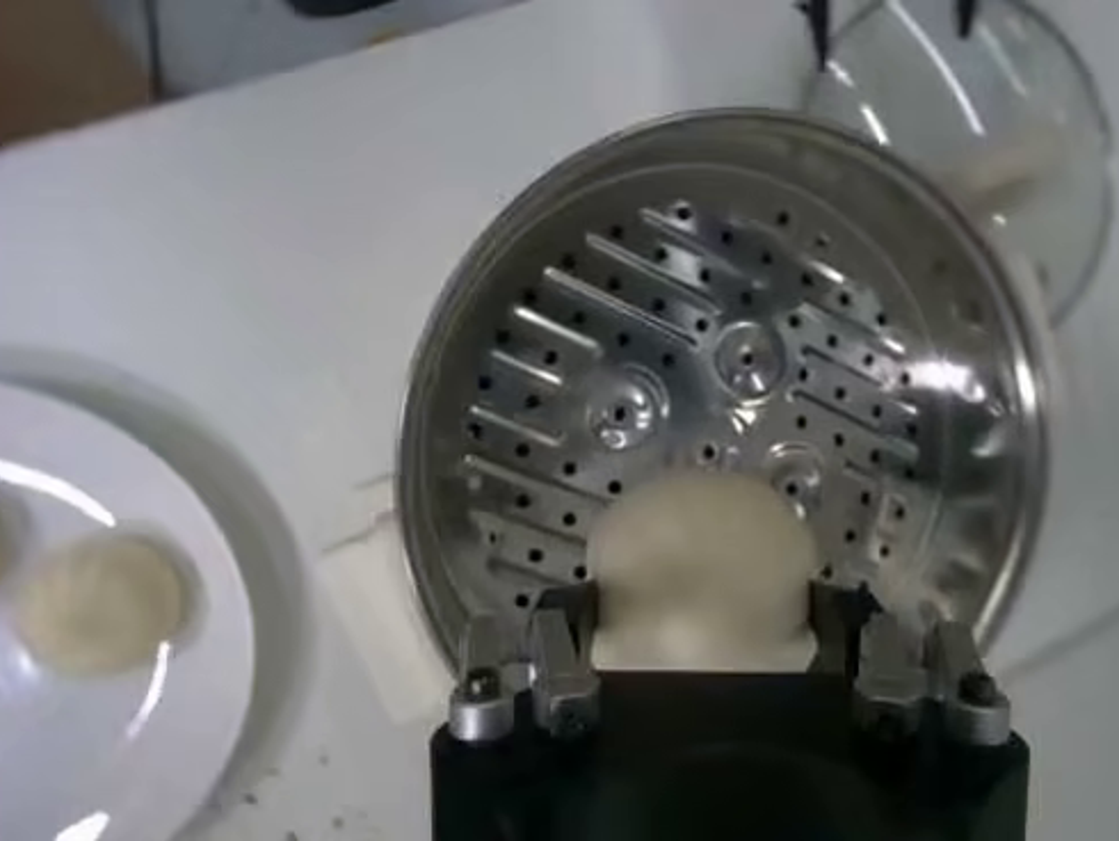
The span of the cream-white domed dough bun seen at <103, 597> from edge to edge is 10 centimetres.
